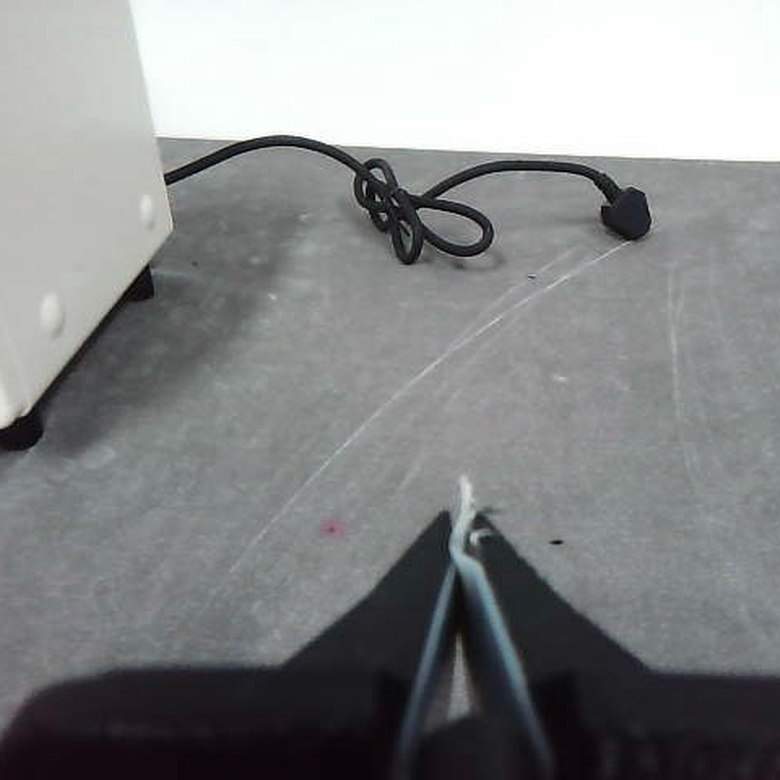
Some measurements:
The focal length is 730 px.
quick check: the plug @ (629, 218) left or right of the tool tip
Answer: Right.
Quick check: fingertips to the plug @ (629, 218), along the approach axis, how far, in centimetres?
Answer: 41.9 centimetres.
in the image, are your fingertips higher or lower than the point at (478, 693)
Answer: Higher.
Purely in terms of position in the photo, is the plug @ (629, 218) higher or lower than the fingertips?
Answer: Higher.
